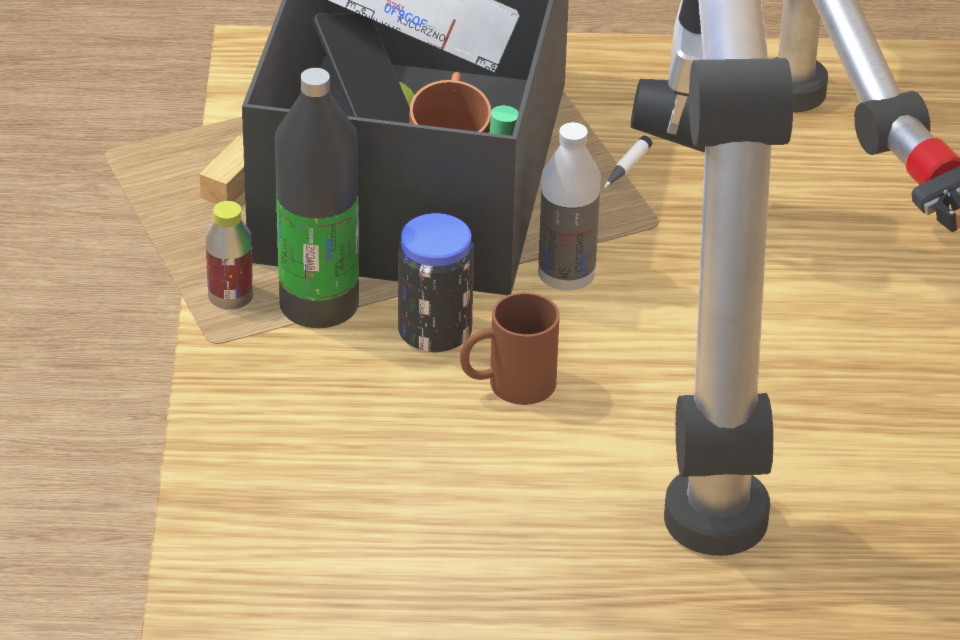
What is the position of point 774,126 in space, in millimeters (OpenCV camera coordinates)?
(278, -182, 3057)

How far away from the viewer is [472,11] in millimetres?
3651

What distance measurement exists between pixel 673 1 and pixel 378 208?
1708 millimetres

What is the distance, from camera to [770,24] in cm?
512.7

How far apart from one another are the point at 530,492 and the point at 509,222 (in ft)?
1.088

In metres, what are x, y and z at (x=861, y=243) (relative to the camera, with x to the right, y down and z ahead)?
(0.434, -0.087, 3.692)

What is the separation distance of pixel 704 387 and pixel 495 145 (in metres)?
0.417

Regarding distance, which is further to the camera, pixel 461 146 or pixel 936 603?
pixel 461 146

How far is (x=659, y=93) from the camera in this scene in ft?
11.796

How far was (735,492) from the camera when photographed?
129.14 inches

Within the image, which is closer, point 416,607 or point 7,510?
point 416,607

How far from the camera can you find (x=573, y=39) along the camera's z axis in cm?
398.0

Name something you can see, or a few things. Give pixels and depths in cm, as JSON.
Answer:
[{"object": "bottle", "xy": [229, 258], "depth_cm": 353.5}, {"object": "phone", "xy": [362, 67], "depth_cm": 362.2}]

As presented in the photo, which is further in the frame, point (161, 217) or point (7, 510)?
point (7, 510)

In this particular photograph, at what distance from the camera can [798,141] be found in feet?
12.577

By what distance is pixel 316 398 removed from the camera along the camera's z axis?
347.7cm

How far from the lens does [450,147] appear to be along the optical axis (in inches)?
137.30

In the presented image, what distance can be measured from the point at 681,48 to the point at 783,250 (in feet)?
1.021
